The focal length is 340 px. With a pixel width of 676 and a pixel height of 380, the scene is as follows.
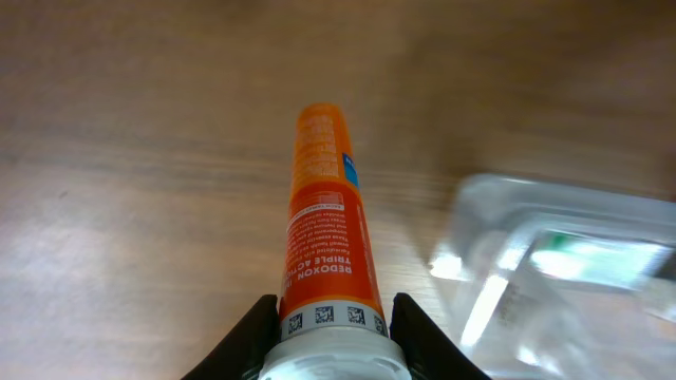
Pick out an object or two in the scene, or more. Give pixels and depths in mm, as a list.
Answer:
- printed label (323, 211): 106 mm

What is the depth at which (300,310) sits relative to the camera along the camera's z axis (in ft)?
0.26

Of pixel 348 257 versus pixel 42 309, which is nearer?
pixel 348 257

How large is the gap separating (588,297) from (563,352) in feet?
0.64

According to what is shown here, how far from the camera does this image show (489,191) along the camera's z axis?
0.30 meters

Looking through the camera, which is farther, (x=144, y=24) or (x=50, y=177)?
(x=50, y=177)

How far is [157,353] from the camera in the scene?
349mm

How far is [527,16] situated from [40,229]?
417 millimetres

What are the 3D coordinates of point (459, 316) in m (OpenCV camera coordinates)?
(0.127, 0.132, 0.361)

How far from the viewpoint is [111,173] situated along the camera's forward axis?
0.877ft

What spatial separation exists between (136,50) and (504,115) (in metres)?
0.28

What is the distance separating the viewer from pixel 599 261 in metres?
0.30

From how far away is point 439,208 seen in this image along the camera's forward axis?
0.30m

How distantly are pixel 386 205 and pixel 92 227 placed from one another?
24.9 cm

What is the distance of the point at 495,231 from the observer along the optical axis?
31.9 cm

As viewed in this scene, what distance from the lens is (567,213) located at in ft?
1.04

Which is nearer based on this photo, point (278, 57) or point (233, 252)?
point (278, 57)

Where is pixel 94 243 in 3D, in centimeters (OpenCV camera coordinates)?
(-21.0, 4.5, 29.1)
